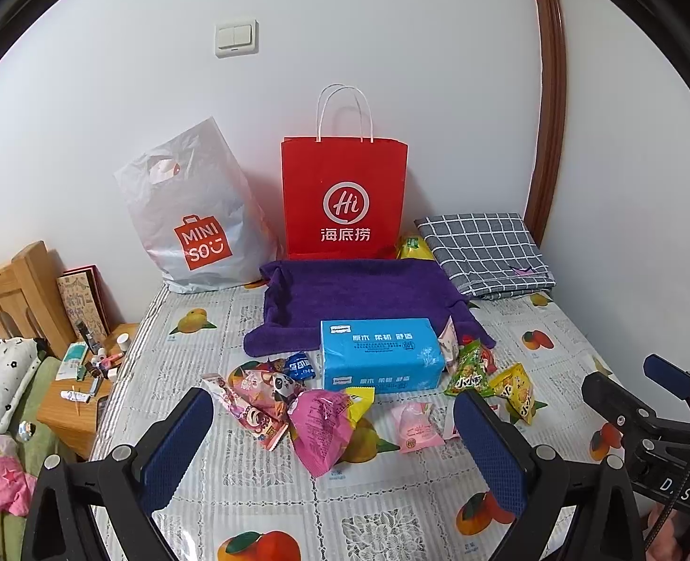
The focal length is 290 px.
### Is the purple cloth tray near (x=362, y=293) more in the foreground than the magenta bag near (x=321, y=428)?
No.

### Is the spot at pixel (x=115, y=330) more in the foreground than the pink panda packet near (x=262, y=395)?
No.

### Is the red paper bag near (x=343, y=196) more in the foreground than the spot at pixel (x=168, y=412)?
No.

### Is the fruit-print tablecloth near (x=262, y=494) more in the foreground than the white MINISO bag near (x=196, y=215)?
Yes.

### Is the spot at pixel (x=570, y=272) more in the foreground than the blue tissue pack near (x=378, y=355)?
No.

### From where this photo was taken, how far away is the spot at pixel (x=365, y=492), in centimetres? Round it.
24

